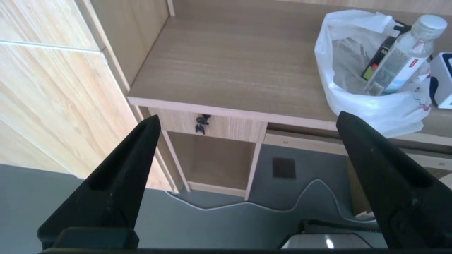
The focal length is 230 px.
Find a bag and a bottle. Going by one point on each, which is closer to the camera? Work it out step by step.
Bag: at (355, 30), depth: about 51.9 cm
Bottle: at (413, 46), depth: about 36.4 cm
Compare the depths: 36.4 < 51.9
Closer to the camera: bottle
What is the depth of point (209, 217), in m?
1.030
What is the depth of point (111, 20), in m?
0.423
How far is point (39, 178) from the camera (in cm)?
112.9
